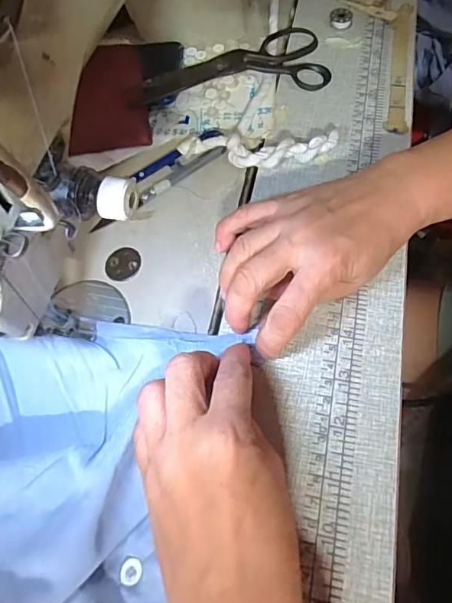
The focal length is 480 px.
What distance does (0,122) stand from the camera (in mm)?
162

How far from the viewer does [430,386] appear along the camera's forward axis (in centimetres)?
44.2

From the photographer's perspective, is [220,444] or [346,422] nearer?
[220,444]

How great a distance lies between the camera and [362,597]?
0.874 feet

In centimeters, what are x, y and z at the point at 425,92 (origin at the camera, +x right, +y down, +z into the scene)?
(23.0, -23.8, 49.9)

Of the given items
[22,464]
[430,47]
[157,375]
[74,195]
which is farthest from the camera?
[430,47]

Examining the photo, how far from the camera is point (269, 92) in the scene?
374 mm

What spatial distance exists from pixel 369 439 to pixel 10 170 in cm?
23.1

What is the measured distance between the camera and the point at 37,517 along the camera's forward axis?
0.28m

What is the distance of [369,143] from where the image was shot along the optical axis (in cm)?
35.0

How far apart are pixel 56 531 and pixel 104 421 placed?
5.6 centimetres

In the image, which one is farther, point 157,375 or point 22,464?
point 157,375

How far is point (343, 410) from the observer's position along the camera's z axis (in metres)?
0.29

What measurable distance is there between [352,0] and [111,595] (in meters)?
0.48

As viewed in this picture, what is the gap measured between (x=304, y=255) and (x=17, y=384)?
0.601 ft

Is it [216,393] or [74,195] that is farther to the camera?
[216,393]

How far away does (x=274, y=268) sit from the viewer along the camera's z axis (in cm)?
27.6

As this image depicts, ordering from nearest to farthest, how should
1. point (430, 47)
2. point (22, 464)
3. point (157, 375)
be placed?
1. point (22, 464)
2. point (157, 375)
3. point (430, 47)

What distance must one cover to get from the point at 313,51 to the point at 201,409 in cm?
31.2

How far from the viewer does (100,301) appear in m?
0.34

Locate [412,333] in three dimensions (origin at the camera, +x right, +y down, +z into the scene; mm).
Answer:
(180, 25, 467)

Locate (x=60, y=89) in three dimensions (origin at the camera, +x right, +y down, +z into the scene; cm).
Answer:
(-6.7, -8.6, 18.6)

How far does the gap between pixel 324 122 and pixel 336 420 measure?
218 millimetres
